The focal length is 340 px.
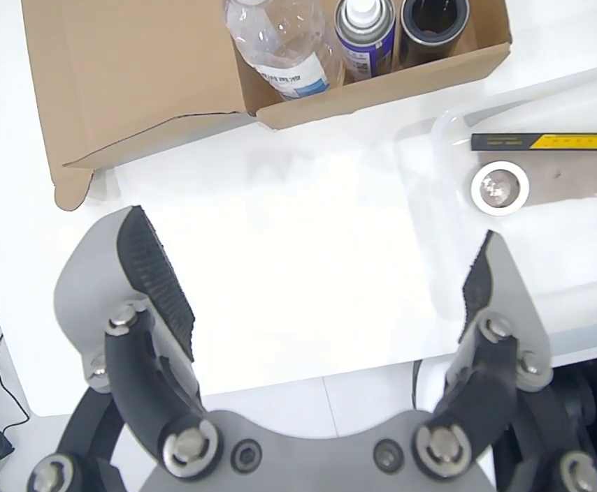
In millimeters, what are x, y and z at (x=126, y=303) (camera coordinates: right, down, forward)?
(-46, 15, 94)

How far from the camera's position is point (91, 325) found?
9.3cm

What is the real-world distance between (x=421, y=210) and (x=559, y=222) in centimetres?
12.9

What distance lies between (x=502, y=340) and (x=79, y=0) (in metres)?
0.48

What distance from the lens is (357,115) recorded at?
32.2 cm

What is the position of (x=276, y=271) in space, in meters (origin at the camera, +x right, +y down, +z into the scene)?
(-0.024, 0.027, 0.372)

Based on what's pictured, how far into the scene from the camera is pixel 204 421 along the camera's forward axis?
6.6 cm

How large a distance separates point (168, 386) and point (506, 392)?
0.248 feet

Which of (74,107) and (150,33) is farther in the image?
(74,107)

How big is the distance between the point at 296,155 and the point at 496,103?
0.20 meters

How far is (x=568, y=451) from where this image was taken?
68 mm

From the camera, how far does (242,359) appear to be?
0.40 metres

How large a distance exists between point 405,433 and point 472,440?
14mm

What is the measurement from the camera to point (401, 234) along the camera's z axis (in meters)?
0.33

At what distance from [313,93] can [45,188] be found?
371 mm

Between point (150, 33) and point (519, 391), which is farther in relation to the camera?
point (150, 33)

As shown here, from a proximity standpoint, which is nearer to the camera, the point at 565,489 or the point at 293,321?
the point at 565,489

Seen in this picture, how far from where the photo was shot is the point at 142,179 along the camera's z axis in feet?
1.30

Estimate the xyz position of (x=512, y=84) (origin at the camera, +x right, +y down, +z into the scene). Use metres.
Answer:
(0.199, -0.151, 0.281)

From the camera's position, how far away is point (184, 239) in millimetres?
394

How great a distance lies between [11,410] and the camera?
5.136ft

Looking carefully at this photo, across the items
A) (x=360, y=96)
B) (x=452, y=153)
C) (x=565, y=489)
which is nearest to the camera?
(x=565, y=489)

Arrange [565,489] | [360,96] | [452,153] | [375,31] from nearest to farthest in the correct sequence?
[565,489] → [375,31] → [360,96] → [452,153]
